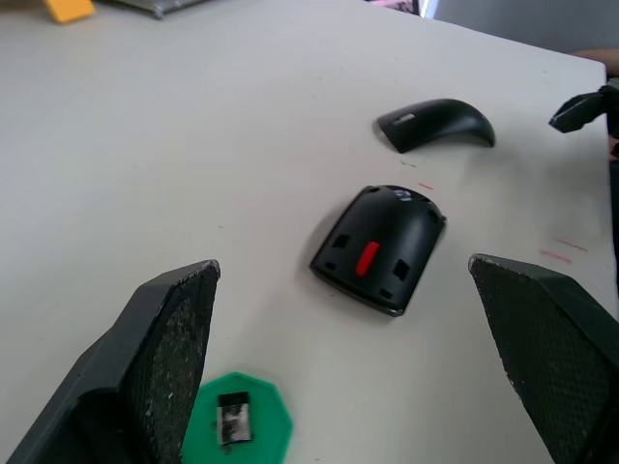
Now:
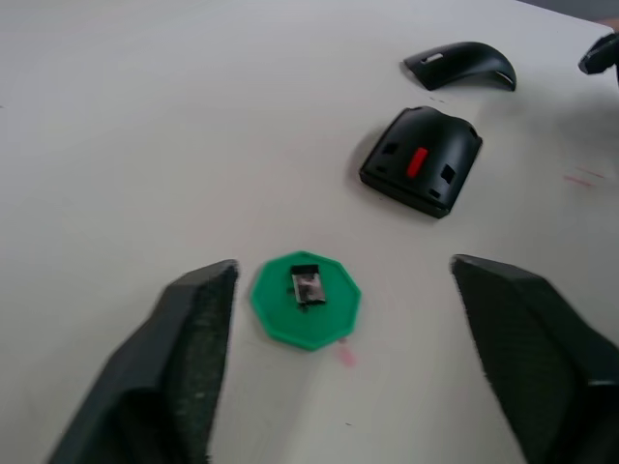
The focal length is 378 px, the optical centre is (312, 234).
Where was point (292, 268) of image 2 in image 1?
[220, 397]
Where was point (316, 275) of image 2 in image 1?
[245, 407]
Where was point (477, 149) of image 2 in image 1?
[437, 235]
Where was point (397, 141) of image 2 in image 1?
[349, 233]
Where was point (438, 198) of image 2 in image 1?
[390, 299]
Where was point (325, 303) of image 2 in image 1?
[251, 440]
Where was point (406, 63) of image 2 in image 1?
[378, 122]
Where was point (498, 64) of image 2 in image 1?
[473, 122]
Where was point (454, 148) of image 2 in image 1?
[409, 239]
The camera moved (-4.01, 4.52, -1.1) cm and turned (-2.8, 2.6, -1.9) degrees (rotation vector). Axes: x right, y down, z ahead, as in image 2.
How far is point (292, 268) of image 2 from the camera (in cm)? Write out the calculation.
Match in image 1: (220, 397)
Lens distortion: small
Corrected for the turn = (220, 397) rotated by (2.8, -2.6, 1.9) degrees = (199, 374)
Disparity in y = 374 - 268 = 106 px
Pixels from centre = 374 - 234 = 140 px
Depth = (focal length * move down - pixels from centre * move ahead) / disparity = (378 * 4.52 - 140 * (-1.1)) / 106 = (1708.56 - (-154)) / 106 = 1862.56 / 106 = 17.6 cm
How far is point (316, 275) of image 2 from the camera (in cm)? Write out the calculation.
Match in image 1: (245, 407)
Lens distortion: small
Corrected for the turn = (245, 407) rotated by (2.8, -2.6, 1.9) degrees = (223, 384)
Disparity in y = 384 - 275 = 109 px
Pixels from centre = 384 - 234 = 150 px
Depth = (focal length * move down - pixels from centre * move ahead) / disparity = (378 * 4.52 - 150 * (-1.1)) / 109 = (1708.56 - (-165)) / 109 = 1873.56 / 109 = 17.2 cm
